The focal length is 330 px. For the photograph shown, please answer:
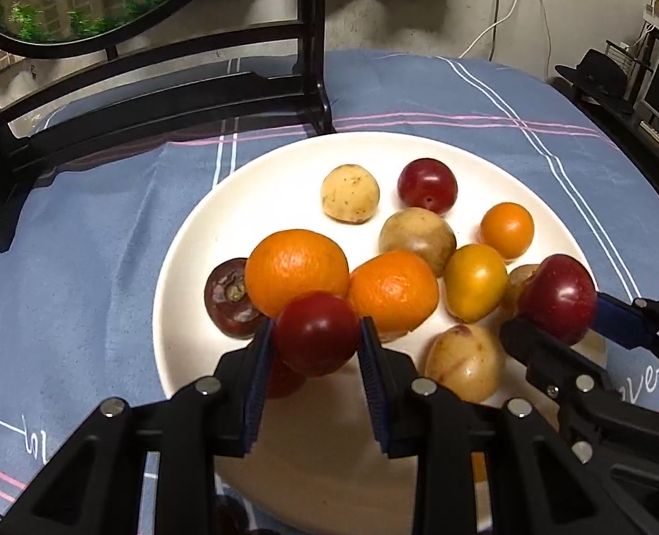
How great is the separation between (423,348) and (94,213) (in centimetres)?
25.8

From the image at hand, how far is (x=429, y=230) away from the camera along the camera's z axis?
0.560 feet

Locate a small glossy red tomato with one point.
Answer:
(317, 332)

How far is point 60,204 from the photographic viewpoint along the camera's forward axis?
8.64 inches

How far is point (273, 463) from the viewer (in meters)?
0.119

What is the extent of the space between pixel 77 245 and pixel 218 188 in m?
0.126

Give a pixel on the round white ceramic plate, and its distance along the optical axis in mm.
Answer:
(209, 245), 180 mm

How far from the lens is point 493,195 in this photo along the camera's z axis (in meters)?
0.214

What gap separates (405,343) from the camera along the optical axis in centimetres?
16.7

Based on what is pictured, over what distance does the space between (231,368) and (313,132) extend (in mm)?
241

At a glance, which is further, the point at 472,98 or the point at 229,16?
the point at 229,16

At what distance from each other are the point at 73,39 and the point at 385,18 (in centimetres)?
84.3

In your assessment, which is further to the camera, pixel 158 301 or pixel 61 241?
pixel 61 241

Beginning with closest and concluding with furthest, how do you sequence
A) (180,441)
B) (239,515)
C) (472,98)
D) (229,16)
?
(180,441)
(239,515)
(472,98)
(229,16)

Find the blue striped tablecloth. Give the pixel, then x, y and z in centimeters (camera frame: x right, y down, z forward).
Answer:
[51,287], at (-20.0, 2.0, 17.1)

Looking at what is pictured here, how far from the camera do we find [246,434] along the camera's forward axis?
0.071 meters

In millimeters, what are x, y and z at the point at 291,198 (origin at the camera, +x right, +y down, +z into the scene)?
(-25, -46, 214)

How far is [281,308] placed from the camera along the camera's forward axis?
0.413 ft

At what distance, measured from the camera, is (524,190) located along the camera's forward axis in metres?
0.201

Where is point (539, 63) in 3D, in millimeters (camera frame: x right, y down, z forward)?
(777, -713, 815)
